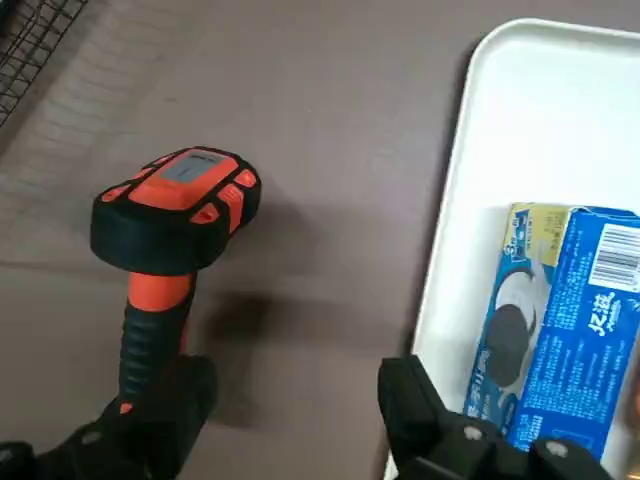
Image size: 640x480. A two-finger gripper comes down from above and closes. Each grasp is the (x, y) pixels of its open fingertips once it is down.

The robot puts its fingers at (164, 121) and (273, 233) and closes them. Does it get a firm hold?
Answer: No

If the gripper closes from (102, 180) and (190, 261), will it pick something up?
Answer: No

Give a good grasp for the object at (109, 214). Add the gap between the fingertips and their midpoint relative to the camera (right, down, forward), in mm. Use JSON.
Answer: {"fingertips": [[131, 288], [190, 147]], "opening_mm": 86, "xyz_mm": [-90, -13, 213]}

